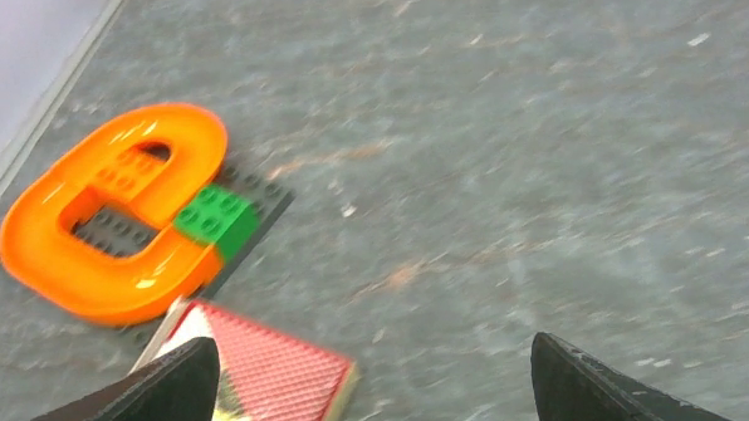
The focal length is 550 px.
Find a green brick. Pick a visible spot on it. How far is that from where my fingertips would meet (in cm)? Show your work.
Where the fingertips would meet: at (373, 350), depth ~ 14.9 cm
Green brick: at (216, 218), depth ~ 28.8 cm
Ahead = object depth - fingertip depth = 28.8 - 14.9 = 13.9 cm
Right of the fingertips ~ -8.5 cm
Down from the fingertips ~ -5.3 cm
Straight-line distance = sqrt(ahead**2 + right**2 + down**2) = sqrt(13.9**2 + (-8.5)**2 + (-5.3)**2) = 17.1 cm
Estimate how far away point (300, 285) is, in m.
0.296
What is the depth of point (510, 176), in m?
0.328
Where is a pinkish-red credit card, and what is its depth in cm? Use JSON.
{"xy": [273, 387], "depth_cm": 24.3}
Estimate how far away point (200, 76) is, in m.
0.408
